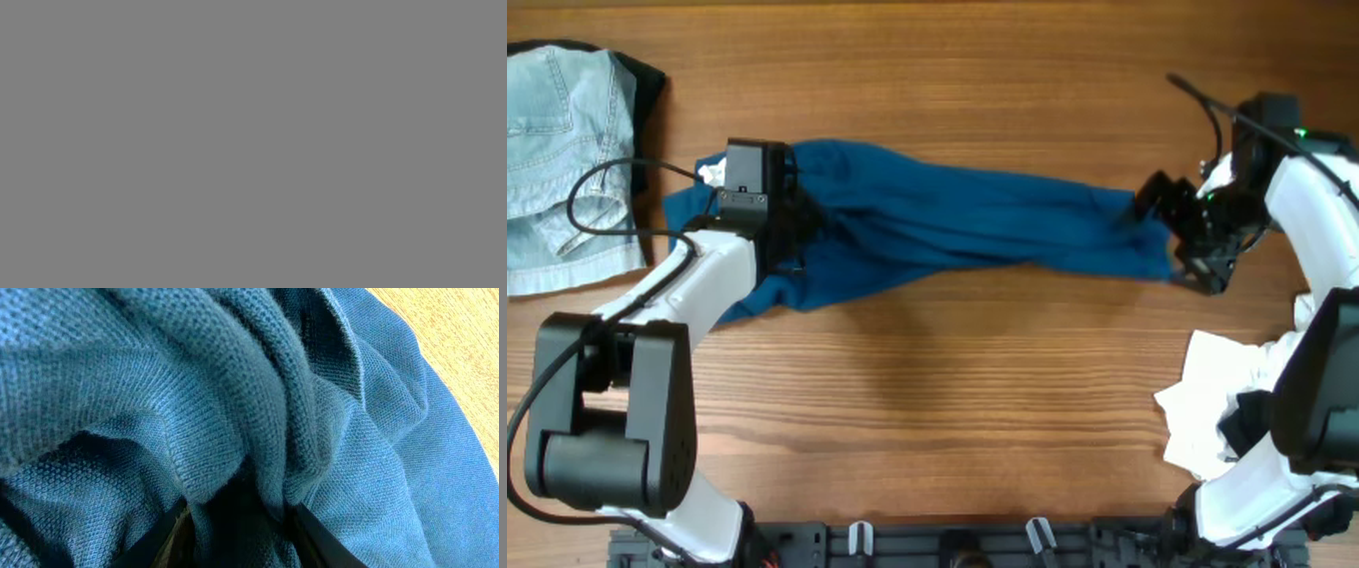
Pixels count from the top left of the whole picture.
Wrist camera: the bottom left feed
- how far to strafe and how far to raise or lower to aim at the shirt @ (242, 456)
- Right by 0.1cm, then up by 2.3cm
